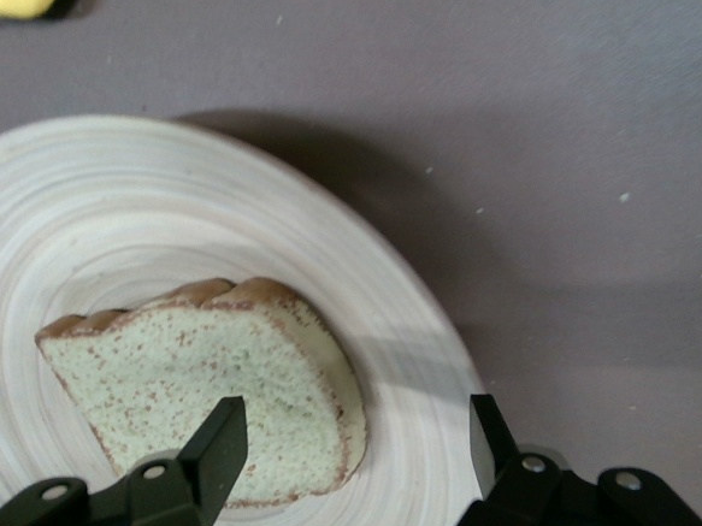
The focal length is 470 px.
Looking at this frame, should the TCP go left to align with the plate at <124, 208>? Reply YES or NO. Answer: YES
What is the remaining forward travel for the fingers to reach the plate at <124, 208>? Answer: 4.1 centimeters along the approach axis.
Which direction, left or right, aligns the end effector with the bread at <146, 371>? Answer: Confirmed: left.
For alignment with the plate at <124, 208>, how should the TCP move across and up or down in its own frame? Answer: Move the gripper 10.0 centimeters left and 6.9 centimeters up.
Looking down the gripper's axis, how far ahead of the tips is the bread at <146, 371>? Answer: Estimated 4.5 centimeters.
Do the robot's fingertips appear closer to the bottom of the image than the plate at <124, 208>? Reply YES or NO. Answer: YES.
